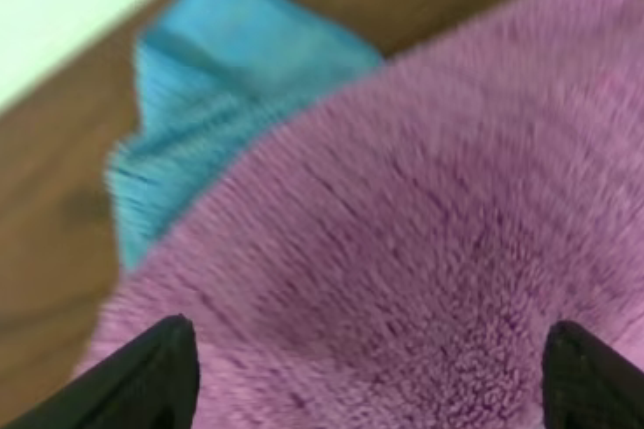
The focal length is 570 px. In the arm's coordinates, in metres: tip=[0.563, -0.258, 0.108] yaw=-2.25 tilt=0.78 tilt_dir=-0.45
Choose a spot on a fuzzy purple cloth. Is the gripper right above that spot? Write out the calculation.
Fuzzy purple cloth: pixel (548, 177)
Going straight down, the gripper lands at: (402, 359)
Gap right in the picture ≈ 0.037 m
Gap up in the picture ≈ 0.042 m
Picture right, in the arm's axes = (cos(yaw), sin(yaw)) = (cos(-2.25), sin(-2.25)) = (-0.628, -0.778)
Picture up, in the arm's axes = (-sin(yaw), cos(yaw)) = (0.778, -0.628)
Move = gap right × picture right + gap up × picture up = 0.037 × (-0.628, -0.778) + 0.042 × (0.778, -0.628) = (0.009, -0.055) m
New position = tip + move = (0.563, -0.258) + (0.009, -0.055) = (0.572, -0.313) m
Distance to move = √(0.009² + (-0.055)²) = 0.056 m
Lined up (within 0.02 m)? 0.056 ≥ 0.02, so no
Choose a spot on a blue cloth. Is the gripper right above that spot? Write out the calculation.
Blue cloth: pixel (240, 58)
Going straight down, the gripper lands at: (402, 359)
Gap right in the picture ≈ -0.081 m
Gap up in the picture ≈ 0.121 m
Picture right, in the arm's axes = (cos(yaw), sin(yaw)) = (cos(-2.25), sin(-2.25)) = (-0.628, -0.778)
Picture up, in the arm's axes = (-sin(yaw), cos(yaw)) = (0.778, -0.628)
Move = gap right × picture right + gap up × picture up = -0.081 × (-0.628, -0.778) + 0.121 × (0.778, -0.628) = (0.145, -0.013) m
New position = tip + move = (0.563, -0.258) + (0.145, -0.013) = (0.708, -0.271) m
Distance to move = √(0.145² + (-0.013)²) = 0.146 m
Lined up (within 0.02 m)? 0.146 ≥ 0.02, so no
